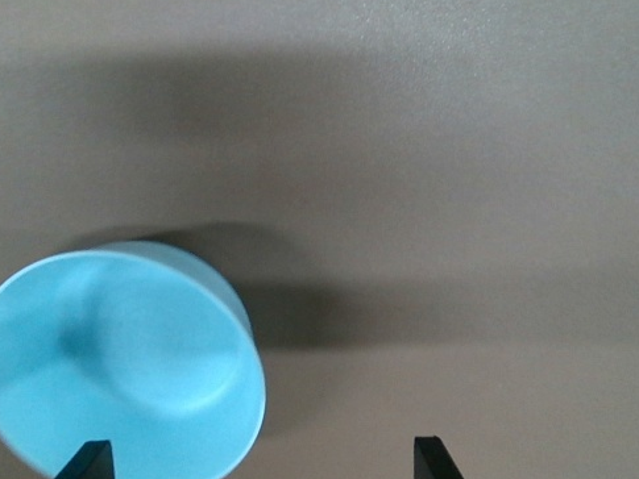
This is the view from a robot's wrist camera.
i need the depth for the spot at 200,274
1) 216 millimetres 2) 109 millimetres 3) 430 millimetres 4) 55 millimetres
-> 1
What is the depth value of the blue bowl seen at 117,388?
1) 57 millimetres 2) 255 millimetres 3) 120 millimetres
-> 2
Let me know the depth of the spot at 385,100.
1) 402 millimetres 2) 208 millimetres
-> 2
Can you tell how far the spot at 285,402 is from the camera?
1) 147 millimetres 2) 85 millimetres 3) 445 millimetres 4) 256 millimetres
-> 4
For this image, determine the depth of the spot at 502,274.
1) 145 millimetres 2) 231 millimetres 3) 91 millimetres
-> 2
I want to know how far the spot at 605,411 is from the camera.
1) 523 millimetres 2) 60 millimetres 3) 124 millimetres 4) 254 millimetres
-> 4
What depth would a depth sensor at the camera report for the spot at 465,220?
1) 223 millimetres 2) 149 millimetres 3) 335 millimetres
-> 1
